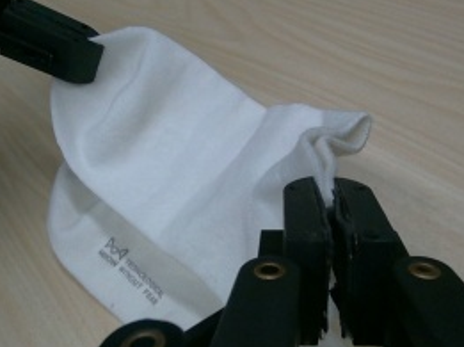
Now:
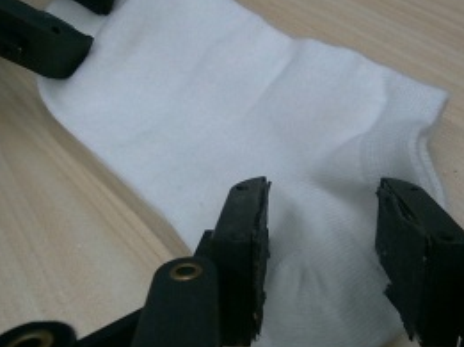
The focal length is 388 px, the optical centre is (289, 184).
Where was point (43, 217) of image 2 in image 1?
[88, 297]
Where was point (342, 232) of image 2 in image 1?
hidden
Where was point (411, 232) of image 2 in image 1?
on the gripper
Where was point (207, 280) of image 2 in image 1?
on the gripper
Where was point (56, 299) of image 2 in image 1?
out of view
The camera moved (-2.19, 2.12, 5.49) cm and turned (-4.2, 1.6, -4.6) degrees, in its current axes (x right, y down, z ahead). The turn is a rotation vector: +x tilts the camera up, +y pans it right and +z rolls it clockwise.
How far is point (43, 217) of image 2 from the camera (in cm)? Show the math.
Same point in image 1: (88, 297)
Lens distortion: small
With the camera's turn undone = (88, 297) rotated by (4.2, -1.6, 4.6) degrees = (70, 251)
Disparity in y = 251 - 217 = 34 px
Pixels from centre = 251 - 184 = 67 px
Depth = (focal length * move down - pixels from centre * move ahead) / disparity = (388 * 2.12 - 67 * 5.49) / 34 = (822.56 - 367.83) / 34 = 454.73 / 34 = 13.4 cm
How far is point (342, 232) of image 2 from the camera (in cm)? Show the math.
Same point in image 1: hidden, so can't triangulate
Depth: about 9.6 cm
